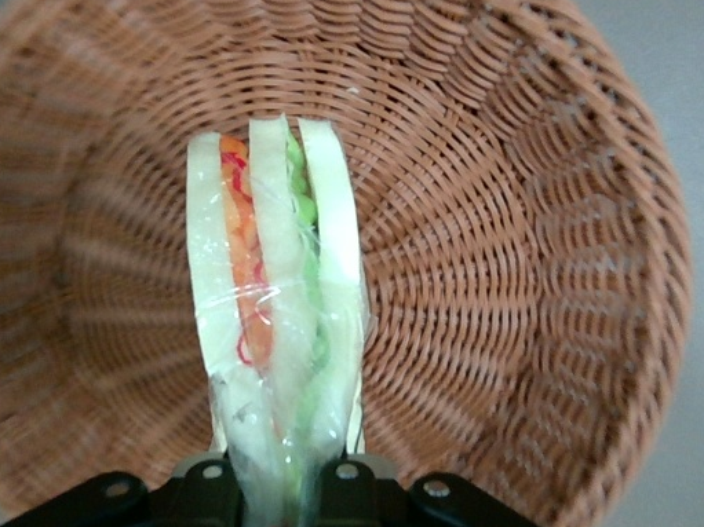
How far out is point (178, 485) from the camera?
0.119m

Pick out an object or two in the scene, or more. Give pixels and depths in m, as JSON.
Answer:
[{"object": "sandwich", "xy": [277, 293], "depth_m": 0.140}, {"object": "basket", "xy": [539, 224], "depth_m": 0.228}]

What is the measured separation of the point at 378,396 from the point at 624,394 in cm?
10.1

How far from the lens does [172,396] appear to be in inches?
9.86

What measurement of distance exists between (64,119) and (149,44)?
4.6 cm

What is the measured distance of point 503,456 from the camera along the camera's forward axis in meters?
0.239

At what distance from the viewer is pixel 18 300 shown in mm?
228

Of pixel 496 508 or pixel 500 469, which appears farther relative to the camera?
pixel 500 469

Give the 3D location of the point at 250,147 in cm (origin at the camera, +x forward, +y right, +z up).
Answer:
(16.3, -3.1, 3.5)

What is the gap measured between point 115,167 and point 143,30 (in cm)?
6.0

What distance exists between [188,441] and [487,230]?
0.170 m

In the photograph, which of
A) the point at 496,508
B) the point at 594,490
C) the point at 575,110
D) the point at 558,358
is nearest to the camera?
the point at 496,508

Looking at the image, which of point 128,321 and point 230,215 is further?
point 128,321

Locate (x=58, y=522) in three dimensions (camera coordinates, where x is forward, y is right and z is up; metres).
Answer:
(0.098, -0.055, -0.048)

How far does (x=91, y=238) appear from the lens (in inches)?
9.31

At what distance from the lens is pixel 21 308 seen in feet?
0.754

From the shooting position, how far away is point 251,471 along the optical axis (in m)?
0.124

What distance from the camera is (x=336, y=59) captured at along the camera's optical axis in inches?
8.55
